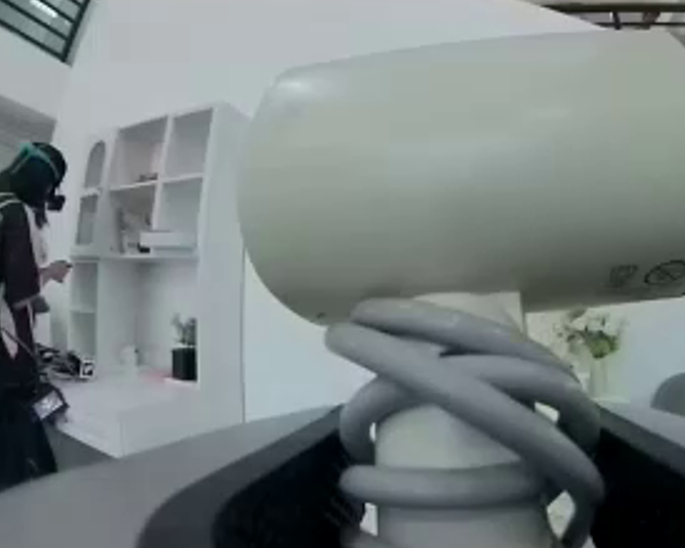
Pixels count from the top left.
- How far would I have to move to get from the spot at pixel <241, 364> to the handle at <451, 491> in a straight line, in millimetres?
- ~1716 millimetres.
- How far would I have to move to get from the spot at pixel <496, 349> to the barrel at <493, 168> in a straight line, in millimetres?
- ~41 millimetres.
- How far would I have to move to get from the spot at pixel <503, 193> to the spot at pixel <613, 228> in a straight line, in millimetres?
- ~28 millimetres.
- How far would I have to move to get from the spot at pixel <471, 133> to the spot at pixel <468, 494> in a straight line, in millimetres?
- ~79 millimetres.
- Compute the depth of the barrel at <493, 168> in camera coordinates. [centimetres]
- ~7.6 centimetres.
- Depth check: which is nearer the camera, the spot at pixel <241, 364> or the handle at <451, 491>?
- The handle at <451, 491>.
